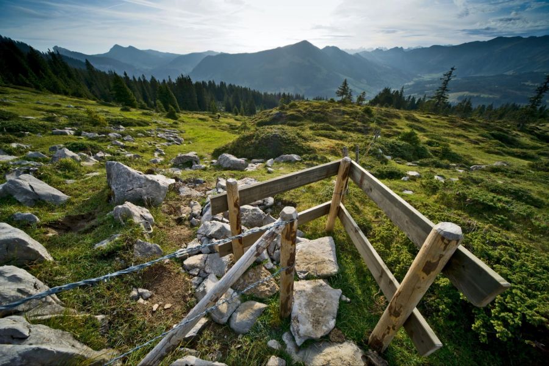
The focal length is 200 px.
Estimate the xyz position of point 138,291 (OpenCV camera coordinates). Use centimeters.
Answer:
(-280, 224, 411)

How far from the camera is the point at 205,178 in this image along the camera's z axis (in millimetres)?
10312

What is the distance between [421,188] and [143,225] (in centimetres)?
1151

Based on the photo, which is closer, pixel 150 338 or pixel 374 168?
pixel 150 338

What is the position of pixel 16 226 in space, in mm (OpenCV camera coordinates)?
(-6902, 1149, 5332)

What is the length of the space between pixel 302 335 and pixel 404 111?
5532 centimetres

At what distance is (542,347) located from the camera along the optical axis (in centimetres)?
328

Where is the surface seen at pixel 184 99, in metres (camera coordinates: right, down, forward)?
(-33.90, -31.37, 75.19)

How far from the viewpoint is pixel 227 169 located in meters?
13.0

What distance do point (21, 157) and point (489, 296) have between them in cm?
1733

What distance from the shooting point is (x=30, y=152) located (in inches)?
444

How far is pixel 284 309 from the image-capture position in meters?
3.65

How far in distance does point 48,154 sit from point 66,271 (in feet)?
37.5

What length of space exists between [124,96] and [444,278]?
6515 cm

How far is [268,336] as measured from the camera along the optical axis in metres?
3.49

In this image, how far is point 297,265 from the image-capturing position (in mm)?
4777

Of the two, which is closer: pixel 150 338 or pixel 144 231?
pixel 150 338

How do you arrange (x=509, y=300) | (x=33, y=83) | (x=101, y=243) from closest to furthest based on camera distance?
(x=509, y=300) < (x=101, y=243) < (x=33, y=83)

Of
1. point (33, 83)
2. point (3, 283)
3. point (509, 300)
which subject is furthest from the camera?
point (33, 83)

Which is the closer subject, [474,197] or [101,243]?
[101,243]

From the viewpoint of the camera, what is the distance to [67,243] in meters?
5.11

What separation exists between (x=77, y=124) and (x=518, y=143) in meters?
58.6

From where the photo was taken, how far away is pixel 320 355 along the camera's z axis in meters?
3.21
